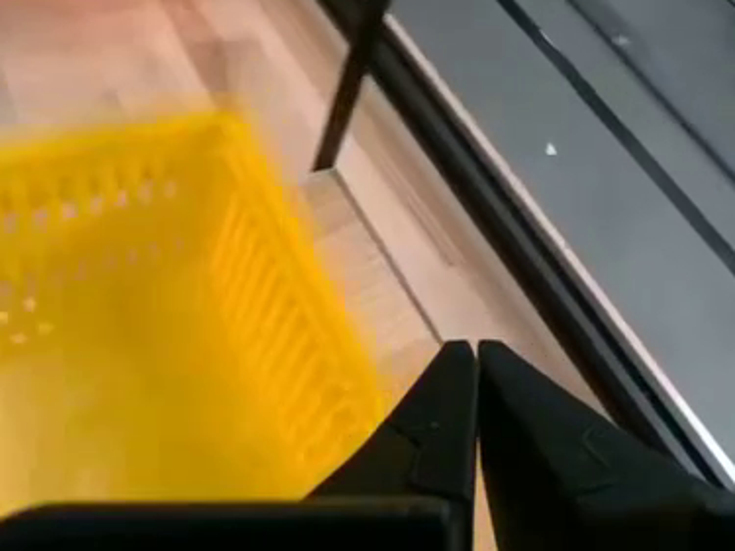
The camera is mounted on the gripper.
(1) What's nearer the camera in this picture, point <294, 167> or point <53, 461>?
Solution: Point <53, 461>
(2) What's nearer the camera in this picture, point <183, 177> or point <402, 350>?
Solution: Point <183, 177>
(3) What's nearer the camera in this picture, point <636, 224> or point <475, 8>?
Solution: Point <636, 224>
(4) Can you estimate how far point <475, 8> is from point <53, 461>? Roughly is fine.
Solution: 210 cm
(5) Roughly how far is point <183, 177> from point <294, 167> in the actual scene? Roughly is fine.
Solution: 12 cm
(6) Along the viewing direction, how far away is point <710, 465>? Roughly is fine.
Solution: 26 cm
